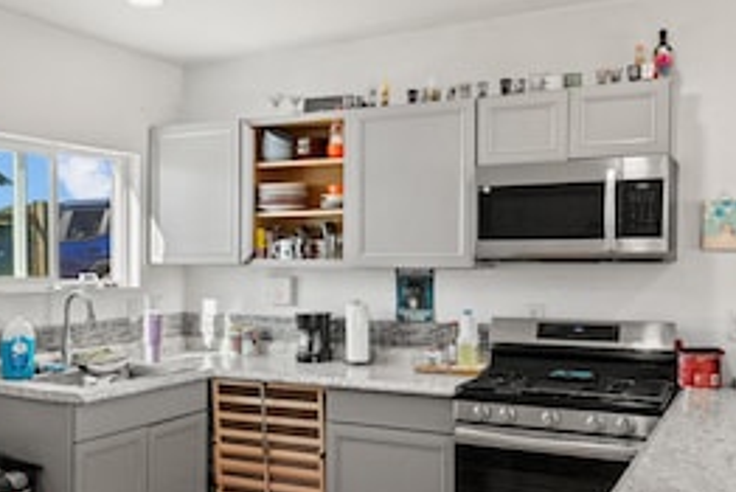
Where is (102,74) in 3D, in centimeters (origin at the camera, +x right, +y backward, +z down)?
(-140, -436, -90)

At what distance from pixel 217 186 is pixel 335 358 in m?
1.10

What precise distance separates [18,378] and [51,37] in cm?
167

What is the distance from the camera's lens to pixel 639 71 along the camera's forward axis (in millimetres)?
3868

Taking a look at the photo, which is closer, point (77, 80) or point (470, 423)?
point (470, 423)

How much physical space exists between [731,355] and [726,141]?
893 mm

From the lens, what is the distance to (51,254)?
13.0 ft

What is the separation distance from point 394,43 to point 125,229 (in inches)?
68.1

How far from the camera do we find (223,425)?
13.2 ft

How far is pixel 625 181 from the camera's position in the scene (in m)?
3.69

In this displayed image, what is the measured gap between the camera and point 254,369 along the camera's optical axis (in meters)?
4.13

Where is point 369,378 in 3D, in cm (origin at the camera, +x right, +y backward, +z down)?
(-1, -387, 60)

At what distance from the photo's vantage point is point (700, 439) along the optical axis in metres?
2.55

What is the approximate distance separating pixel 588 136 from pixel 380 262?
1.07 metres

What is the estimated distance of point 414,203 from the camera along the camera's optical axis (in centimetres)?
409

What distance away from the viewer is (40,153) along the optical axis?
3964 millimetres

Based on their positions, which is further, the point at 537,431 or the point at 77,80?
the point at 77,80

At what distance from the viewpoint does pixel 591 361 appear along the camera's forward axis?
389 cm

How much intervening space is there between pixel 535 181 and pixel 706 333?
963 mm

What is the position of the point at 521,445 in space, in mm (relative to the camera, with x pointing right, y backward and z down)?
(575, -3407, 782)

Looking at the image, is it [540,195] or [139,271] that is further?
[139,271]
